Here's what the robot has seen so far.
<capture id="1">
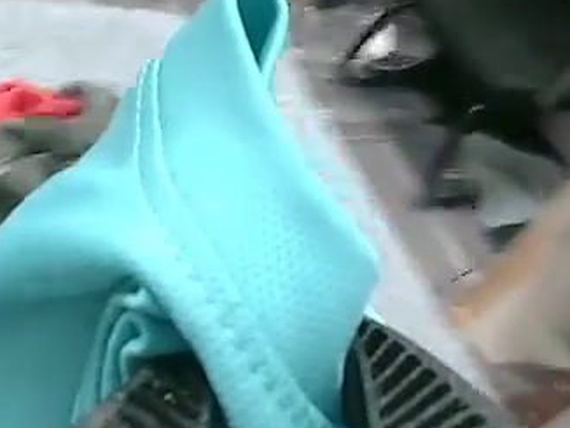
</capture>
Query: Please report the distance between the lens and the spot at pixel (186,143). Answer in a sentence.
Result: It's about 4.7 inches away.
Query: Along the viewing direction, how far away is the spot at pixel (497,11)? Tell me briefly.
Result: Depth: 70.6 inches.
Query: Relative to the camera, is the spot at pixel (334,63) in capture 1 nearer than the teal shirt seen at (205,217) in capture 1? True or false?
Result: False.
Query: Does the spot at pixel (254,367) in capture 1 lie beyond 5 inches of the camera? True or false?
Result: False.
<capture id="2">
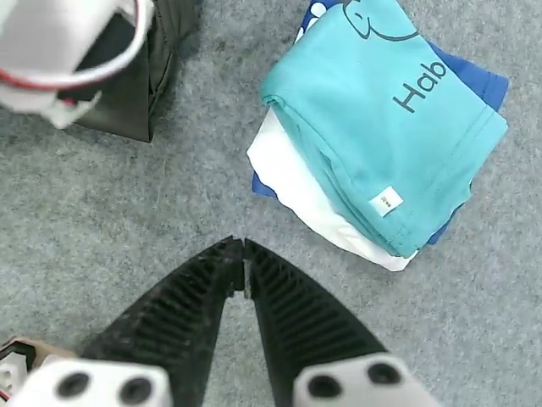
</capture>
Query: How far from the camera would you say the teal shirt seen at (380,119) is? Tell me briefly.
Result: Looks like 9.9 inches.
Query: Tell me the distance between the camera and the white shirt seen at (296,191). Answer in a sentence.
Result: The white shirt seen at (296,191) sits about 10.0 inches away.
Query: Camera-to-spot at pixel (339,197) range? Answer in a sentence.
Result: It's about 10.0 inches away.
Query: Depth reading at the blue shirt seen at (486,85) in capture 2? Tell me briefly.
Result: 11.9 inches.
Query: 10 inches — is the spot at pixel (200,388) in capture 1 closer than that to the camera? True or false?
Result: True.
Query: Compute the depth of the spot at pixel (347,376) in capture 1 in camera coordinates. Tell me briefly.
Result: About 4.7 inches from the camera.
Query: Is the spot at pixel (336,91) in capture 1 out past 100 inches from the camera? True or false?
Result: False.
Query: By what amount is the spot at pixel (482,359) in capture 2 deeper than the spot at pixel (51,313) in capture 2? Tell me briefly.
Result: Something like 4.1 inches.
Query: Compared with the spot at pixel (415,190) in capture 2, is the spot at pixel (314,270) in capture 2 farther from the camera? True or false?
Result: True.
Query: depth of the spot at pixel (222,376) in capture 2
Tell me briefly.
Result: Close to 12.0 inches.
